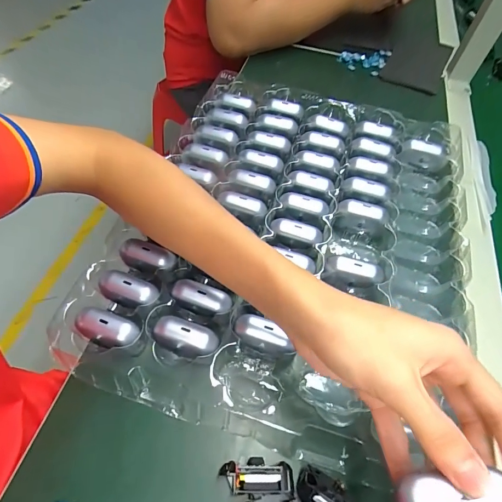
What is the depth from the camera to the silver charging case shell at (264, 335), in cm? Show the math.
Opposite edges: (234, 322), (294, 352)
Physical size across the view ≈ 6.0 cm
Apparent size = √((294 - 234)² + (352 - 322)²) = 67 px
Focal length ≈ 340 px
Depth = focal length · physical size / apparent size = 340 · 6.0 / 67 = 30.4 cm
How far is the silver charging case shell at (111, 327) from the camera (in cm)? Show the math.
Opposite edges: (77, 315), (135, 341)
Physical size across the view ≈ 5.5 cm
Apparent size = √((135 - 77)² + (341 - 315)²) = 64 px
Depth = focal length · physical size / apparent size = 340 · 5.5 / 64 = 29.2 cm
